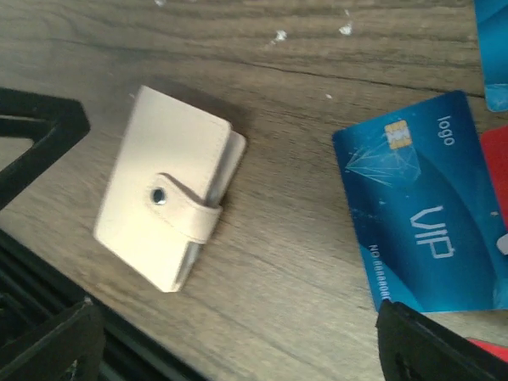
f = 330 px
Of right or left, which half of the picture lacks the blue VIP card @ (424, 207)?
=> left
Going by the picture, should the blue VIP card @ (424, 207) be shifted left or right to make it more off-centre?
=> right
